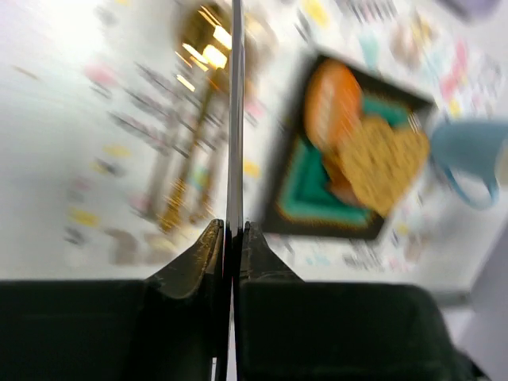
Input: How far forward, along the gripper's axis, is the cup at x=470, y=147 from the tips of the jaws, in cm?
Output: Roughly 21.9 centimeters.
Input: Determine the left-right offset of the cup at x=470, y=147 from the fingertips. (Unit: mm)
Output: 291 millimeters to the right, roughly.
